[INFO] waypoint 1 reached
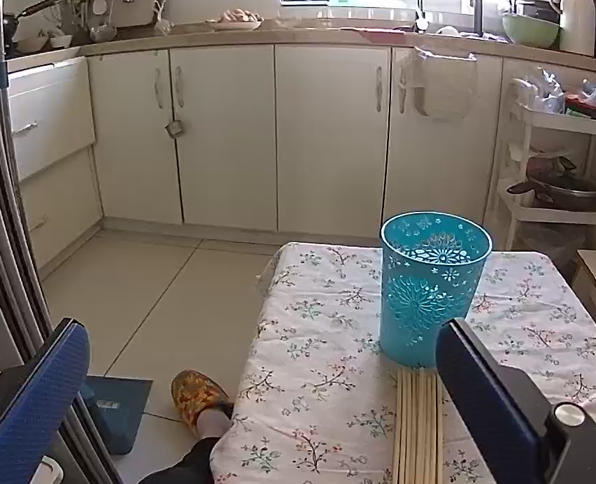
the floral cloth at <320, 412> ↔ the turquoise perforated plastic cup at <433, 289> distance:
0.18 m.
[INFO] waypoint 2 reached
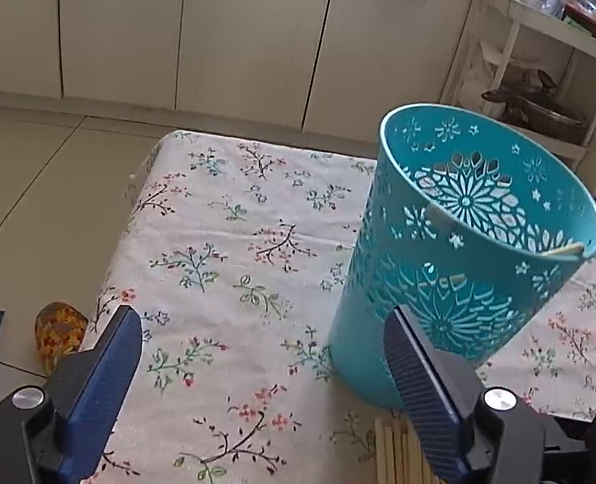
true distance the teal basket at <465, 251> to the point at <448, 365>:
0.08 m.
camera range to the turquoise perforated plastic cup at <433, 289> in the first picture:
0.44 m.
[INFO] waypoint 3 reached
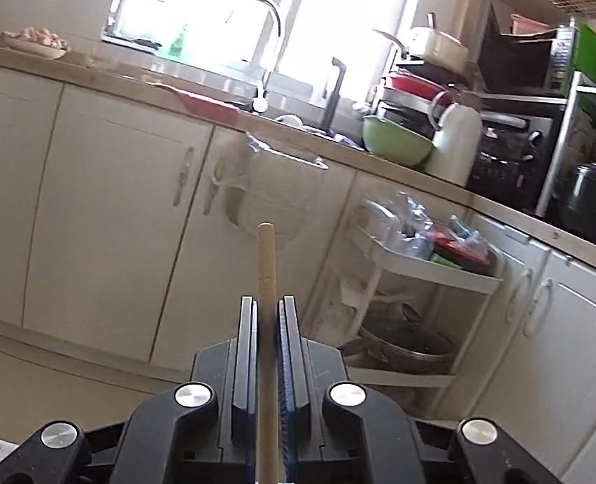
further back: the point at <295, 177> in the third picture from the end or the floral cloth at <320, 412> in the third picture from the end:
The point at <295, 177> in the third picture from the end.
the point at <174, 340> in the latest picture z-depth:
1.10 m.
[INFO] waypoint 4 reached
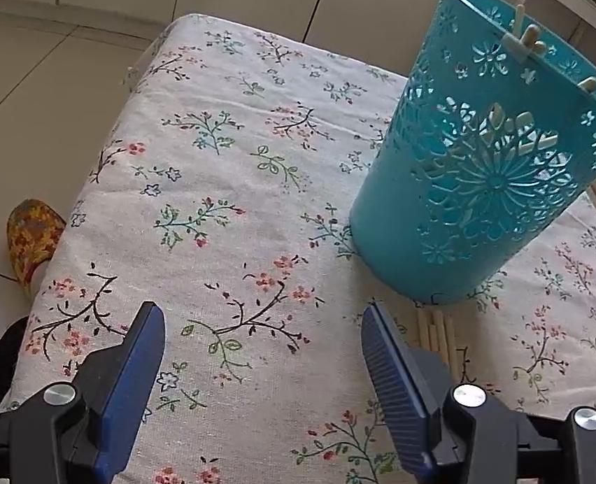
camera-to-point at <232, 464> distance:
0.16 m.
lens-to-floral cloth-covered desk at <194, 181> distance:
0.25 m.
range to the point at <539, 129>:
0.15 m.
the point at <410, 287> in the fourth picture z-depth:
0.25 m.
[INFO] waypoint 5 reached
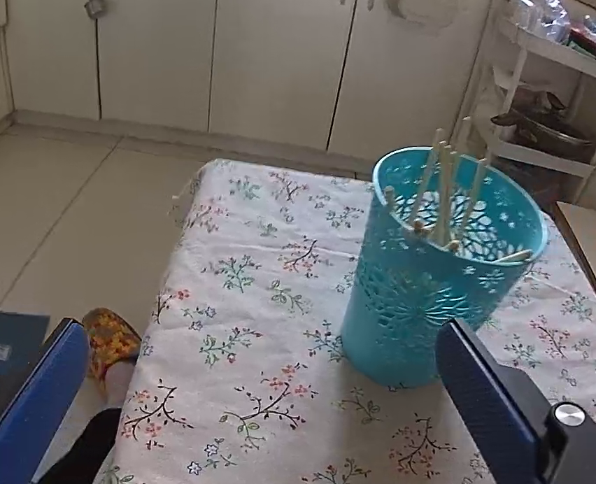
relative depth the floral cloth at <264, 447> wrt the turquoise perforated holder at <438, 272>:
0.04 m.
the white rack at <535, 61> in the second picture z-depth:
1.00 m.
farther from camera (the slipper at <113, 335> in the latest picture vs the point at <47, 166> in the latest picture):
The point at <47, 166> in the latest picture.
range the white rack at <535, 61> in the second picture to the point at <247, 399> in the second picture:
1.18 m.
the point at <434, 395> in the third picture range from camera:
1.09 m.
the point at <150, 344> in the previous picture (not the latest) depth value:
0.10 m.
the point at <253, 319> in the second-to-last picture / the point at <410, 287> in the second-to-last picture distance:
0.10 m.
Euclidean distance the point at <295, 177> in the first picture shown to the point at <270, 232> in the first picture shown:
0.24 m.
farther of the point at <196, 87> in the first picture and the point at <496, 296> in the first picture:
The point at <196, 87> in the first picture.
